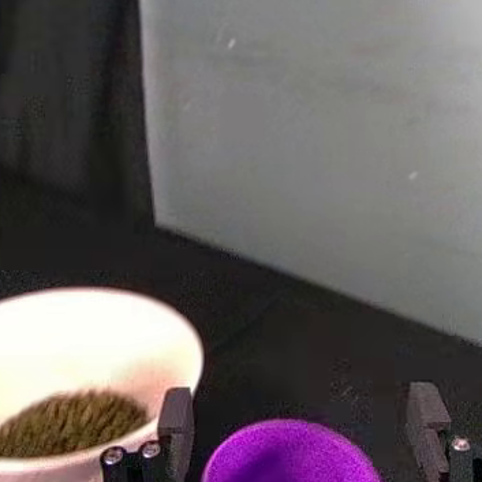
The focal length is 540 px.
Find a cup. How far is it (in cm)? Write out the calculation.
Pixel: (280, 464)
Edges: (203, 479), (371, 464)
Apparent span = √((371 − 203)² + (479 − 464)²) = 169 px
Actual span ≈ 6.3 cm
Distance from the camera = focal length × actual span / apparent span = 540 × 6.3 / 169 = 20.1 cm
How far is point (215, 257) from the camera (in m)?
0.542
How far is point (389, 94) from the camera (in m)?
0.732
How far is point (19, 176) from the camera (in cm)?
73.0
